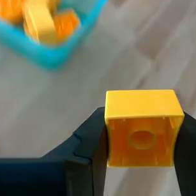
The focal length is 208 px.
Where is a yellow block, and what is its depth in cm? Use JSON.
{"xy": [142, 125], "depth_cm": 8.5}
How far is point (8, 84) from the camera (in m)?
0.23
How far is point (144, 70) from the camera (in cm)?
28.9
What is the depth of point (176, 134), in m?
0.09
